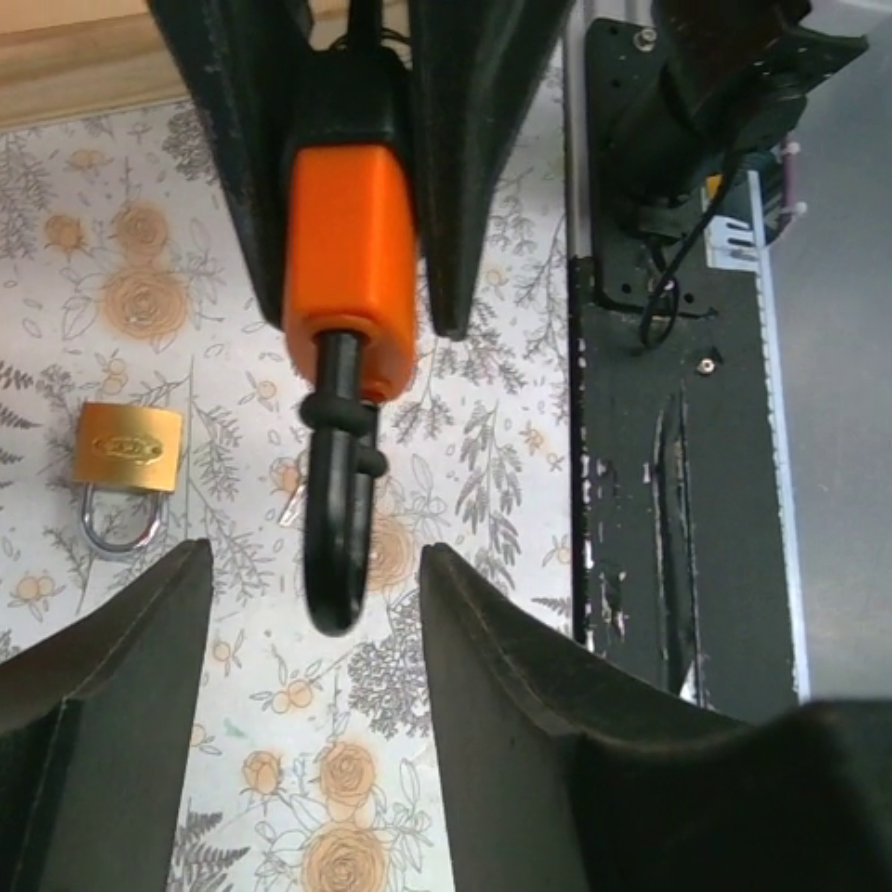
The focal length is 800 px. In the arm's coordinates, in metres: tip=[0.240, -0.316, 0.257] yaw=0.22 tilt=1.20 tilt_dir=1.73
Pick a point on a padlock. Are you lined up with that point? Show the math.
Padlock: pixel (129, 435)
Where the gripper would land if lowered straight down: (315, 554)
Offset right in the image ~ -0.054 m
Offset up in the image ~ 0.098 m
Image right, in the arm's axes = (cos(yaw), sin(yaw)) = (cos(0.22), sin(0.22)) = (0.976, 0.218)
Image up, in the arm's axes = (-sin(yaw), cos(yaw)) = (-0.218, 0.976)
Move = offset right * image right + offset up * image up = -0.054 * (0.976, 0.218) + 0.098 * (-0.218, 0.976) = (-0.074, 0.084) m
Goal = tip + move = (0.240, -0.316) + (-0.074, 0.084) = (0.166, -0.232) m
Length of the move = sqrt((-0.074)**2 + 0.084**2) = 0.112 m
Lined up (within 0.02 m)? 0.112 >= 0.02, so no
